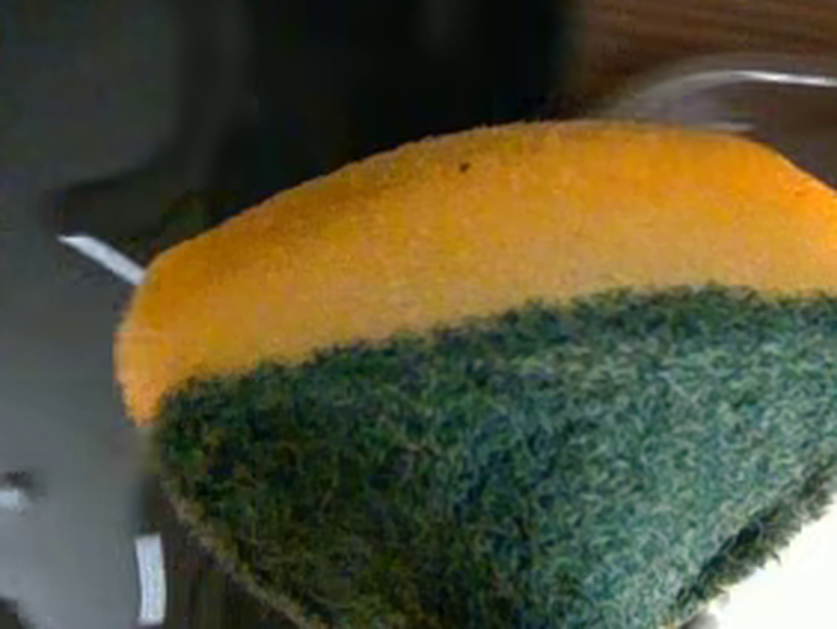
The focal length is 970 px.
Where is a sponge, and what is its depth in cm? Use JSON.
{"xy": [523, 369], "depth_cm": 6.5}
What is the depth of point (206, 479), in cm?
6.7
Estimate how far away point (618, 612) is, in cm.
7.1
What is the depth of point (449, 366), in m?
0.065
